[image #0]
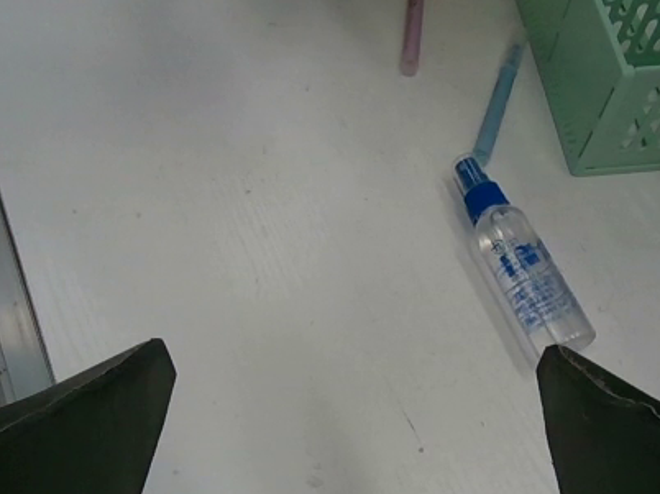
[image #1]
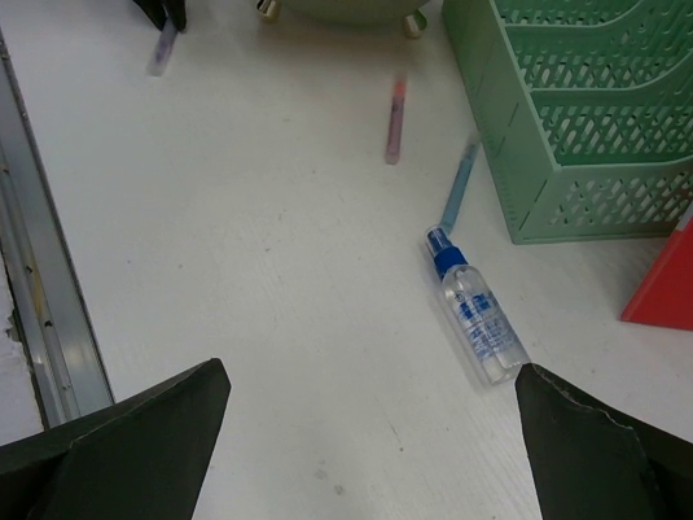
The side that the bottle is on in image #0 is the right.
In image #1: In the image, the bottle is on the right.
